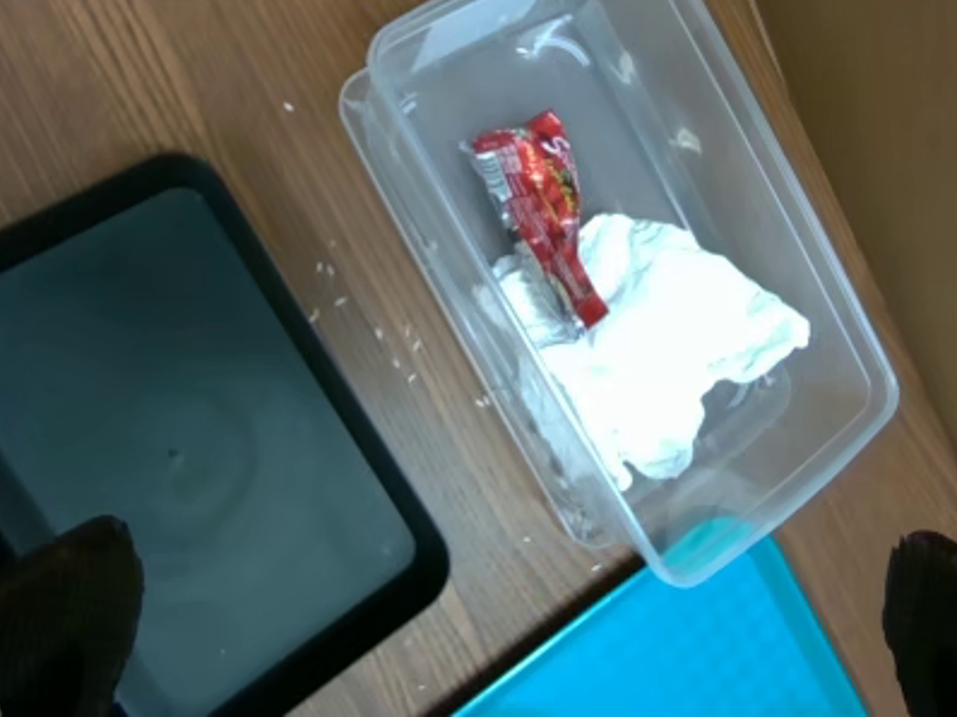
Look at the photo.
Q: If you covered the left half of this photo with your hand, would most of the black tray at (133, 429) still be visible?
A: no
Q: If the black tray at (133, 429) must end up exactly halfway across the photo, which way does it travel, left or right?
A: right
